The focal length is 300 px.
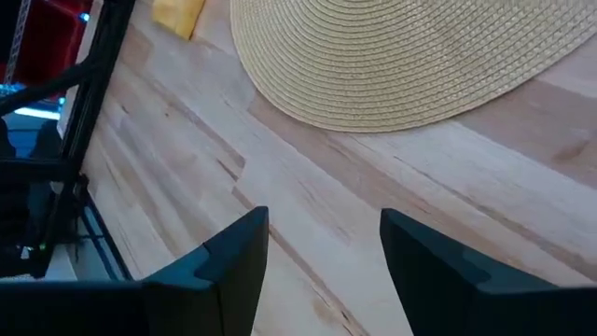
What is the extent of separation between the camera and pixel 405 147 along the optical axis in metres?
0.230

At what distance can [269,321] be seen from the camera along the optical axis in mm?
297

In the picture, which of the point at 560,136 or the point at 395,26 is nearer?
the point at 560,136

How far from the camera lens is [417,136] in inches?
8.86

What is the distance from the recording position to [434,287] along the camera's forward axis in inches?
2.84

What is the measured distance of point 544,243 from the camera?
0.178 meters

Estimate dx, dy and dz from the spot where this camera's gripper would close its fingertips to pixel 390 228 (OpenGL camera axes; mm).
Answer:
(18, 0, 14)

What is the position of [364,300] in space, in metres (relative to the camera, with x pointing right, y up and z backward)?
(0.052, -0.103, -0.241)

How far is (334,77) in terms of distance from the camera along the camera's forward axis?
0.269 metres

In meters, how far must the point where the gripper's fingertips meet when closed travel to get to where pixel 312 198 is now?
0.168

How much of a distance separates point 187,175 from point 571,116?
37.8 cm

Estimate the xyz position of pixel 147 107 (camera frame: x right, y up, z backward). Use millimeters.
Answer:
(-235, 96, -471)

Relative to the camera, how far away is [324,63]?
0.275 metres

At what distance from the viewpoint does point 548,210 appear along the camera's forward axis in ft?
0.582

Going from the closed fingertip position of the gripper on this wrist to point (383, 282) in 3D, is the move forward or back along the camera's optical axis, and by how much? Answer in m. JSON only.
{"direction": "forward", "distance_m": 0.123}

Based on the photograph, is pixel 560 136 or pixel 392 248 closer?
pixel 392 248

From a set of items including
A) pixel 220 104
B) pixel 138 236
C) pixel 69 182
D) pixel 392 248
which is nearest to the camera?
pixel 392 248

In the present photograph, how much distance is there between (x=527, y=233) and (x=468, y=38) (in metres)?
0.133

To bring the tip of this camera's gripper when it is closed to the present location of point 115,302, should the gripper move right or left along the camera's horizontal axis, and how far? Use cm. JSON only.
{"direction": "left", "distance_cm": 3.1}

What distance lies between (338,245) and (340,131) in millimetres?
98

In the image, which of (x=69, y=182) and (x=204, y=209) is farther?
(x=69, y=182)

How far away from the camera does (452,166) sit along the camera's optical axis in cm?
21.0

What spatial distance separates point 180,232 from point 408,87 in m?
0.324

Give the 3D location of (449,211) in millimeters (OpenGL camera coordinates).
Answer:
(104, -29, -209)

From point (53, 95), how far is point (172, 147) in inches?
10.94

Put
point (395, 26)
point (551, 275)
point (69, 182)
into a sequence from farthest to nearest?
point (69, 182) > point (395, 26) > point (551, 275)

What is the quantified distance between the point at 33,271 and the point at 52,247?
0.209ft
